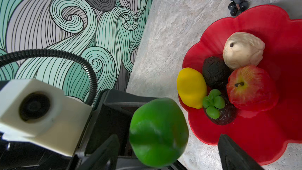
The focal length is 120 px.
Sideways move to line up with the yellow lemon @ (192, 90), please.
right 5.2 cm
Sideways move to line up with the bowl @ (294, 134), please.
right 16.2 cm
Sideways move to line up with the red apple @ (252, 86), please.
right 12.4 cm
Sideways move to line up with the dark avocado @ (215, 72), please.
right 9.7 cm
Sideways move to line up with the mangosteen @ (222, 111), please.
right 9.7 cm
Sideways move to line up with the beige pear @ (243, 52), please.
right 12.3 cm
